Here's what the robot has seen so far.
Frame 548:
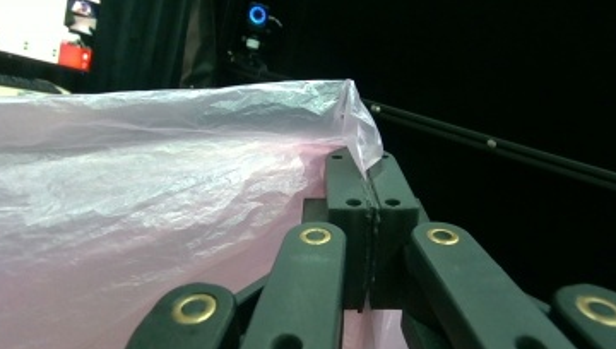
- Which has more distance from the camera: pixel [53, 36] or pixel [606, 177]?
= pixel [53, 36]
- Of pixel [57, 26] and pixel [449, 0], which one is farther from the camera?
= pixel [57, 26]
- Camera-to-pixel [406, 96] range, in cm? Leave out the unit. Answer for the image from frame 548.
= 102.3
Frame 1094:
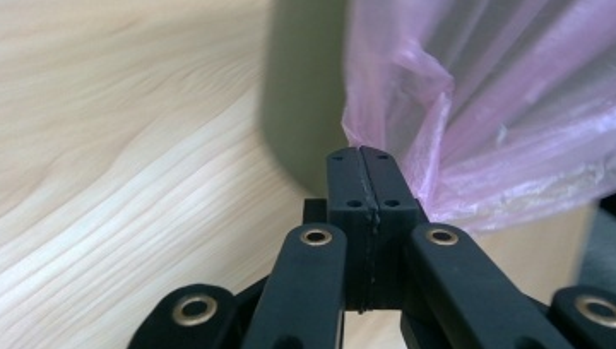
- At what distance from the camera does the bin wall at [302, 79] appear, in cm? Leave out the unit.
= 18.1
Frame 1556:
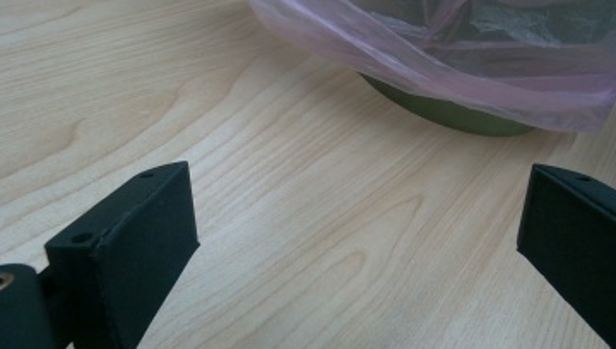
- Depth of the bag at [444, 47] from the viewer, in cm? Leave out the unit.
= 18.9
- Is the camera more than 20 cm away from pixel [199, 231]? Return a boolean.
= false
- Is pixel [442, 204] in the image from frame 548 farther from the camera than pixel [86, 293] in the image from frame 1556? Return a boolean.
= true
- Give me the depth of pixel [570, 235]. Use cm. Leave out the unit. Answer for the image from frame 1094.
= 27.6
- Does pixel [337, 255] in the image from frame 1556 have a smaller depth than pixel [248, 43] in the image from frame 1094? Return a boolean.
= true
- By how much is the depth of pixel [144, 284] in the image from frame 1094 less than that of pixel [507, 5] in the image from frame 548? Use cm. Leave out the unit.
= 69.3
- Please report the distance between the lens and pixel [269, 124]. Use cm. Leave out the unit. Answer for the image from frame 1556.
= 19.8
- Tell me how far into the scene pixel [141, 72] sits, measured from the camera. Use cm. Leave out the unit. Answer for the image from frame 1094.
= 25.2
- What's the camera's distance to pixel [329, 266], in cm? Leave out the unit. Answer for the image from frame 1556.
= 14.9
